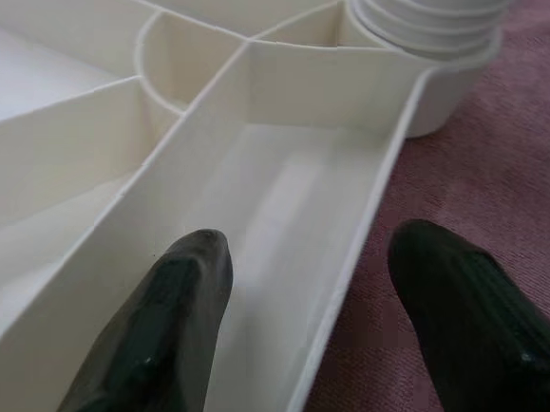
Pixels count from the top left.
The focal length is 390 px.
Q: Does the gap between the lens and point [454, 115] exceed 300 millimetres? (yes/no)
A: No.
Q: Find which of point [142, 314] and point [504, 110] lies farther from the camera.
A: Seen from the camera, of point [142, 314] and point [504, 110] the further one is point [504, 110].
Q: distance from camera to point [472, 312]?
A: The range from the camera to point [472, 312] is 64 millimetres.
